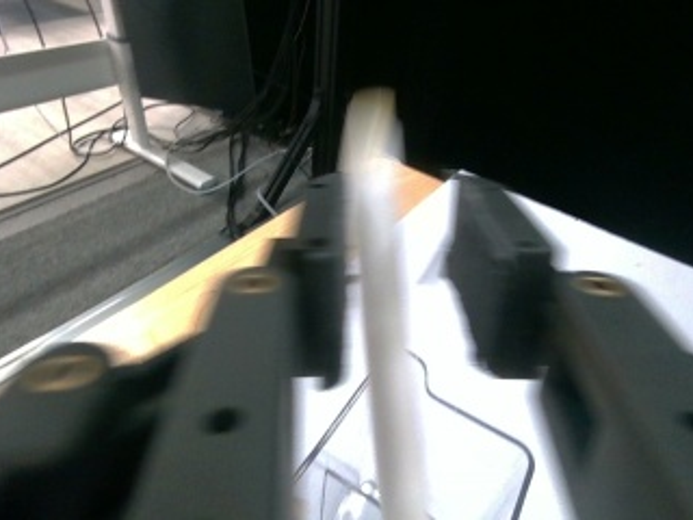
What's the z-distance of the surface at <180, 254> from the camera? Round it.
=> 4ft.
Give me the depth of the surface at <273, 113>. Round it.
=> 6ft.
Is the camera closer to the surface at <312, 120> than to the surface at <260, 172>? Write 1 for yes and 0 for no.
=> 1
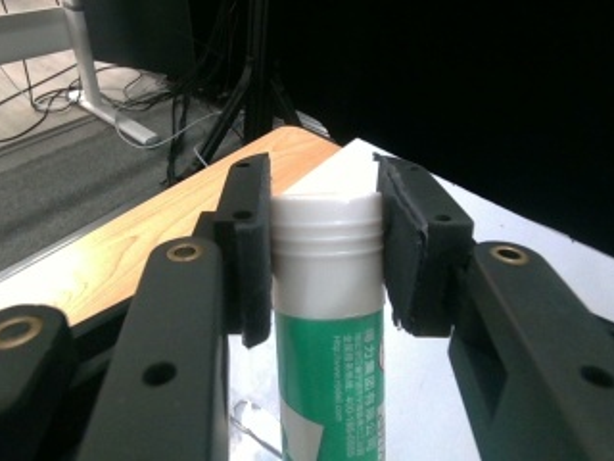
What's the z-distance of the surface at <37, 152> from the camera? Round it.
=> 5ft.
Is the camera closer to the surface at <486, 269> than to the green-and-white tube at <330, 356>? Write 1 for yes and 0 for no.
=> 1
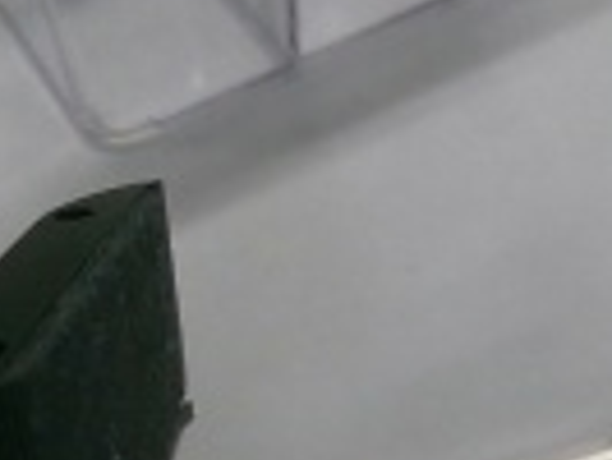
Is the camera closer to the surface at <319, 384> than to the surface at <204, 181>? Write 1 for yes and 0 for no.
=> 1
